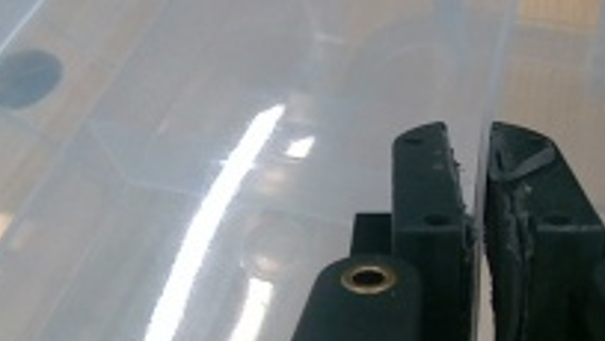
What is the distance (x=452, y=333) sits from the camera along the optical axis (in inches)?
3.30

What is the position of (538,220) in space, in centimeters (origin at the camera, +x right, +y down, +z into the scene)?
(3.0, 0.6, 7.9)

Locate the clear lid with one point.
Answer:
(90, 131)

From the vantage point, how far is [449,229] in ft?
0.269

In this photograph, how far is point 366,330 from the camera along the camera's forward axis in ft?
0.222

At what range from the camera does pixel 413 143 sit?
113 mm

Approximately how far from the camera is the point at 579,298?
0.078 meters

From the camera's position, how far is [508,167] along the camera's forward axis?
0.096 m

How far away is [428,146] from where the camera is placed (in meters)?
0.111

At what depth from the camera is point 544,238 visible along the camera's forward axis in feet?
0.254

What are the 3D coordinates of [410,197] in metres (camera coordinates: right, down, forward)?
(0.016, 0.004, 0.092)
